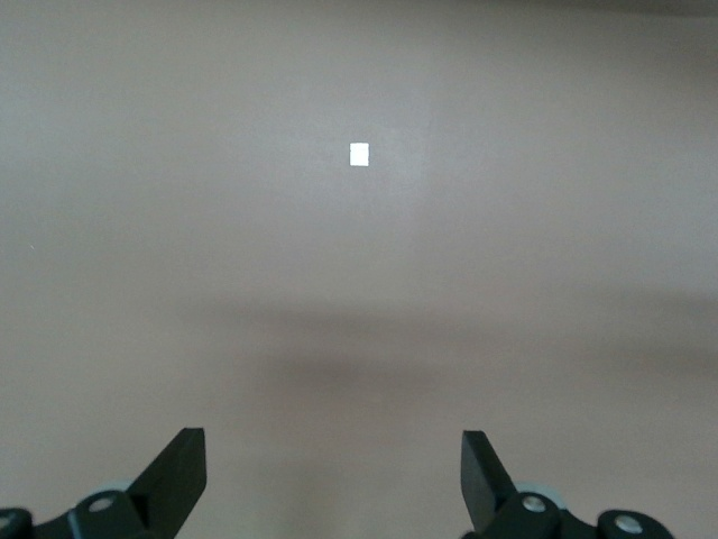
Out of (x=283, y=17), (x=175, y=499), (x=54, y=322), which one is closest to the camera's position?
(x=175, y=499)

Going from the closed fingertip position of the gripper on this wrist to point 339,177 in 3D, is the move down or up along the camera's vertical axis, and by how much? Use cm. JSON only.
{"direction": "up", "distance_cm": 19.4}

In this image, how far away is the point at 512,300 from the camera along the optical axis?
0.617 metres

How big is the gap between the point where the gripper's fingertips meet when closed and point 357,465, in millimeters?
535

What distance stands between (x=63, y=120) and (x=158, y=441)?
18.72 inches

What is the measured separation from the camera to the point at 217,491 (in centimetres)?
65.6

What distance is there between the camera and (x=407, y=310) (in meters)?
0.620

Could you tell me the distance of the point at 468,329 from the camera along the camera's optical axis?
0.623 meters

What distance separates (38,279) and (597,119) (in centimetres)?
81.2

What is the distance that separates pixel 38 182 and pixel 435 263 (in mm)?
565

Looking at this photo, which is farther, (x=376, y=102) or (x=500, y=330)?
(x=500, y=330)

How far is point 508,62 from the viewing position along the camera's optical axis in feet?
1.891

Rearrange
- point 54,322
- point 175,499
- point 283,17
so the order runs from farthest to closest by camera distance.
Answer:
point 54,322, point 283,17, point 175,499

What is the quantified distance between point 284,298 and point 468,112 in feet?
1.178

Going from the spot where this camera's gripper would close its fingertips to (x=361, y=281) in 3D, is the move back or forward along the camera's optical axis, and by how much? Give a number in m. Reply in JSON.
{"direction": "forward", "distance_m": 0.451}

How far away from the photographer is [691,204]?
599mm

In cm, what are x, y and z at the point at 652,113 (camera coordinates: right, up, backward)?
(39.3, 21.7, -58.4)

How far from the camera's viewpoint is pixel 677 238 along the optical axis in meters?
0.605

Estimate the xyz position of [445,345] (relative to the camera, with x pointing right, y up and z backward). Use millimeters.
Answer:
(120, -102, -626)

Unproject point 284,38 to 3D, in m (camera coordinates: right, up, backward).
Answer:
(-0.104, 0.313, -0.574)

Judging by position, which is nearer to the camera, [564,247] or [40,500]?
[564,247]

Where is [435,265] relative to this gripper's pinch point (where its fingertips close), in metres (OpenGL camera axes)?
(0.113, 0.075, -0.447)

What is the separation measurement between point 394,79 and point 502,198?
0.217 m

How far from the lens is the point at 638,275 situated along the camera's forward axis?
612mm

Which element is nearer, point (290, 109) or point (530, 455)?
point (290, 109)

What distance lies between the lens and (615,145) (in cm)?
58.9

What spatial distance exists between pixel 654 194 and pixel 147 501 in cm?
69.0
